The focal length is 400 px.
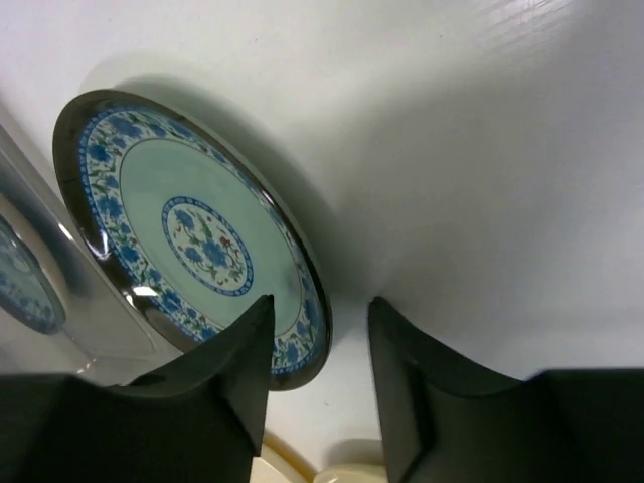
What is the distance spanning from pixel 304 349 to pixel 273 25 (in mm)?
124

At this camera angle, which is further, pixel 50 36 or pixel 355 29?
pixel 50 36

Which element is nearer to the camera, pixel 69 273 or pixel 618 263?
pixel 618 263

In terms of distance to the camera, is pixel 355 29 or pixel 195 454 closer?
pixel 195 454

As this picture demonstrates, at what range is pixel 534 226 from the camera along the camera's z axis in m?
0.099

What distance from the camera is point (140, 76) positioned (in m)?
0.142

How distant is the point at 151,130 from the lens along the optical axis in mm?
150

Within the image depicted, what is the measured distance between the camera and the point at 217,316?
0.211m

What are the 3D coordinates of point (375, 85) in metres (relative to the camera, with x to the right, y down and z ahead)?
(0.012, -0.041, 0.100)

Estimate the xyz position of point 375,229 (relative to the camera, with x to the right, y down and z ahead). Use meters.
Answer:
(0.015, -0.005, 0.125)

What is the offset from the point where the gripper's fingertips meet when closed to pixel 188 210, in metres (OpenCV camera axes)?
(-0.058, -0.037, 0.022)

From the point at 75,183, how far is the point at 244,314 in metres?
0.127

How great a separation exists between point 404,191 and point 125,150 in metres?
0.125

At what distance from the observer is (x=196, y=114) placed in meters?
0.138

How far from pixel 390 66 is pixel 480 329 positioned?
0.084 m

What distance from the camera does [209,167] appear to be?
0.148 meters

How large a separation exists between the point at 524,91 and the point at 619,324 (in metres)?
0.066

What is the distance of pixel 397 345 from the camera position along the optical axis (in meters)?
0.094

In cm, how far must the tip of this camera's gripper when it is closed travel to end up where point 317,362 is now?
3.0

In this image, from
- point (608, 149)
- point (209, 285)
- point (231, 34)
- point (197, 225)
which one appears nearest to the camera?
point (608, 149)

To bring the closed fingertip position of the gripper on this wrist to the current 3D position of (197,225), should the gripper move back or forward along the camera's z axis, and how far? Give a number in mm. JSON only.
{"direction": "forward", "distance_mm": 25}

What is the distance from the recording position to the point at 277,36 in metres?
0.107

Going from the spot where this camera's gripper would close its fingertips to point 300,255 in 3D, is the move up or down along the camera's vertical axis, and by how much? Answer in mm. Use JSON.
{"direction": "up", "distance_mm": 19}

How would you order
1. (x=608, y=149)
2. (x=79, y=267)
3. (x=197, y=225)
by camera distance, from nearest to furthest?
(x=608, y=149) < (x=197, y=225) < (x=79, y=267)

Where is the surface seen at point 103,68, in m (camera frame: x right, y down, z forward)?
(-0.087, -0.068, 0.150)

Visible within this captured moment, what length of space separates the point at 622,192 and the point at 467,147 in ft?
0.114

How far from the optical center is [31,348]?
1.688ft
